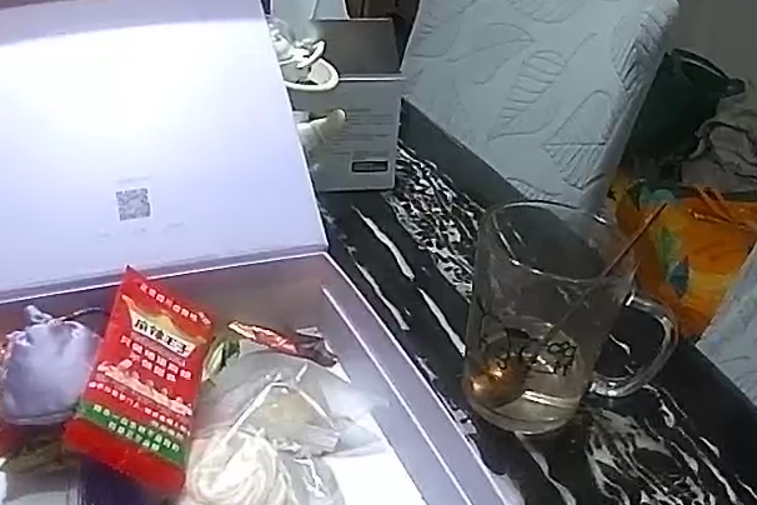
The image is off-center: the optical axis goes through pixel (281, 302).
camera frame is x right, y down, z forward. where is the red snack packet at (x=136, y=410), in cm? -6.5, 4.5, 34.1
